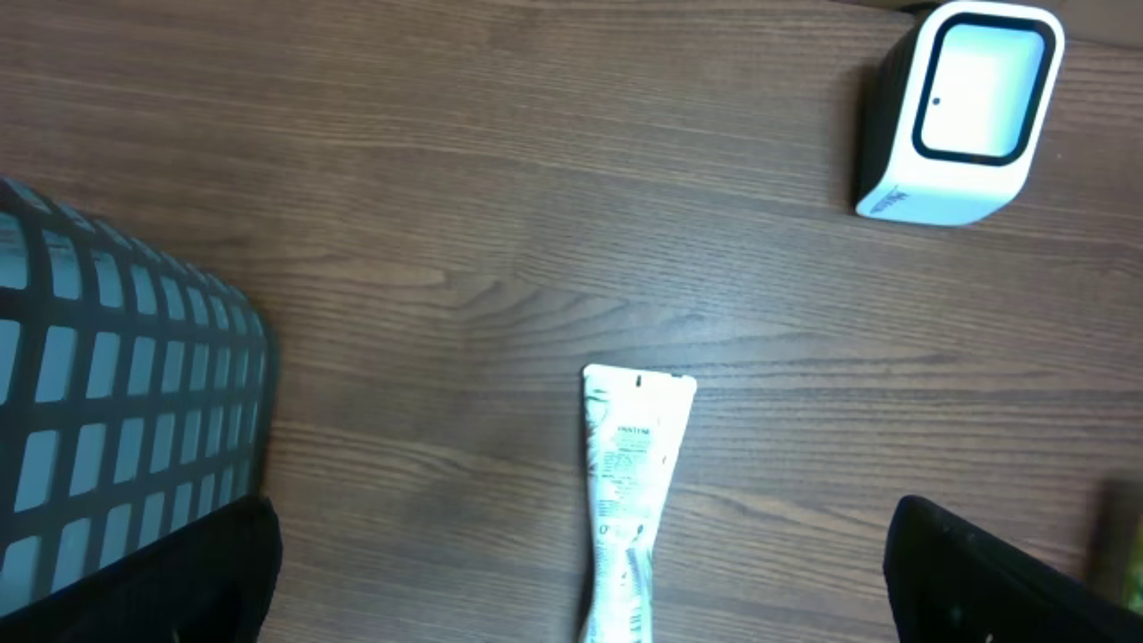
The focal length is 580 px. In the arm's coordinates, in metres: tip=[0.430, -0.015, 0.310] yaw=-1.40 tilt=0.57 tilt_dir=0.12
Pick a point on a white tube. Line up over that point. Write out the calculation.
White tube: pixel (636, 400)
Where the gripper would land: (556, 421)
Error right in the image ≈ 0.054 m
Error up in the image ≈ 0.016 m
Image right, in the arm's axes = (cos(yaw), sin(yaw)) = (cos(-1.40), sin(-1.40)) = (0.170, -0.985)
Image up, in the arm's axes = (-sin(yaw), cos(yaw)) = (0.985, 0.170)
Move = error right * image right + error up * image up = 0.054 * (0.170, -0.985) + 0.016 * (0.985, 0.170) = (0.025, -0.050) m
New position = tip + move = (0.430, -0.015) + (0.025, -0.050) = (0.455, -0.065) m
Distance to move = sqrt(0.025^2 + (-0.050)^2) = 0.056 m
Lined up before moving (within 0.02 m)? 0.056 >= 0.02, so no
